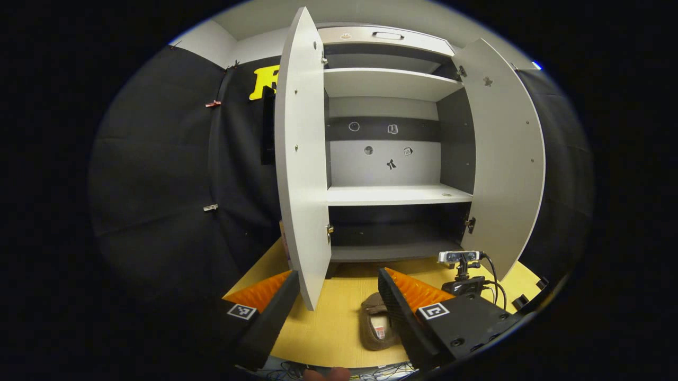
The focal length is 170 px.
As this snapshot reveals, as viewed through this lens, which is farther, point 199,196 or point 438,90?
point 199,196

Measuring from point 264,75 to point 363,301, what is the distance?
144.1 centimetres

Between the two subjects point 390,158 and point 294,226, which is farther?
point 390,158

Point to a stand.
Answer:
(460, 265)

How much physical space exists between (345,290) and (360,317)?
0.445 ft

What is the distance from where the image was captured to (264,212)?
974mm

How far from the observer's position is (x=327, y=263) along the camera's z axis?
1.414ft

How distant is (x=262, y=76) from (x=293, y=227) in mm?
1187

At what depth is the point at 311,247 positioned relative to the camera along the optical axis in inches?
11.41

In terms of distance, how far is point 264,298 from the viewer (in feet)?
0.294

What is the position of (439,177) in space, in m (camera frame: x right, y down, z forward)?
(0.464, -0.078, 0.680)

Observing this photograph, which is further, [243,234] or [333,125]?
[243,234]

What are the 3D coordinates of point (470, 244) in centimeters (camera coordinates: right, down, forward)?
(41.9, 18.9, 39.3)

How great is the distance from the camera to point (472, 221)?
40.3 centimetres

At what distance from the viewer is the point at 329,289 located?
0.474m

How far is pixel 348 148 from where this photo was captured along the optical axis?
68.7cm

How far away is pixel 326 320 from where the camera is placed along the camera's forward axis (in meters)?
0.334

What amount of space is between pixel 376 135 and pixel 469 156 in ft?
1.270
